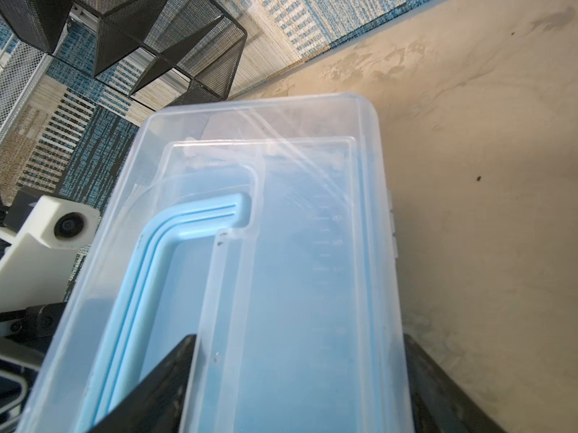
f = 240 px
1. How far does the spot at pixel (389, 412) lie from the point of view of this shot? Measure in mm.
Approx. 80 millimetres.
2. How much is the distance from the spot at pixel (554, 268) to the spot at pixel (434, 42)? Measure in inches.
Approx. 8.5 inches.
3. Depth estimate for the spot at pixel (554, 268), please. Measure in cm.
Approx. 12.8 centimetres.
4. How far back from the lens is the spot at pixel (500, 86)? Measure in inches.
Approx. 7.0 inches.
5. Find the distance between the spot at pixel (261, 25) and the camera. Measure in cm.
Approx. 42.8 centimetres.
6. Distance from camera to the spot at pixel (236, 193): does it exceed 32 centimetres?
No.
